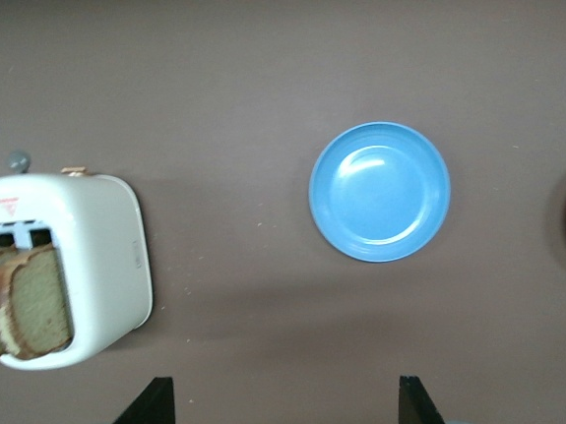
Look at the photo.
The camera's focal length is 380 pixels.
Scanning the photo bottom row first and moving up, which gets encountered earlier, the slice at (30,299) or the white toaster at (89,213)? Answer: The slice.
If a right-to-left scan line sweeps across the photo, does it pass the gripper after or before the white toaster at (89,213)? Answer: Before.
